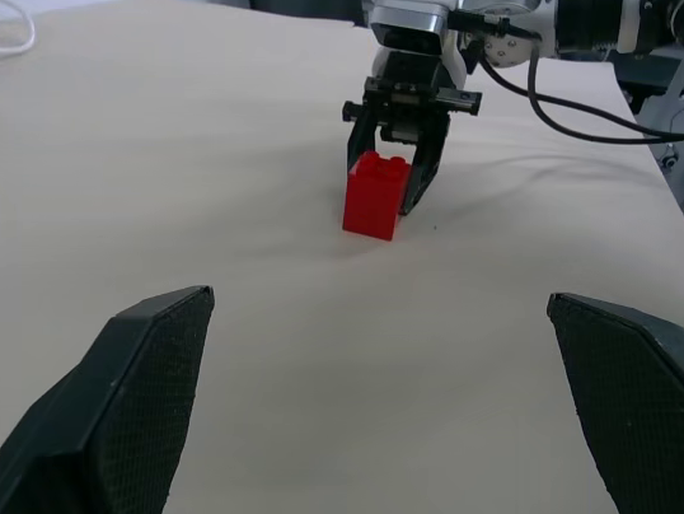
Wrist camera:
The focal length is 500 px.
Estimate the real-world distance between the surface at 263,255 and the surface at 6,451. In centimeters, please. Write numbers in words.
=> twenty-three centimetres
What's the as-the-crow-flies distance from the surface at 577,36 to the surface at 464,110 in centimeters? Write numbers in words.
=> eight centimetres
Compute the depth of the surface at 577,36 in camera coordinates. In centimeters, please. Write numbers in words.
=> thirty-one centimetres
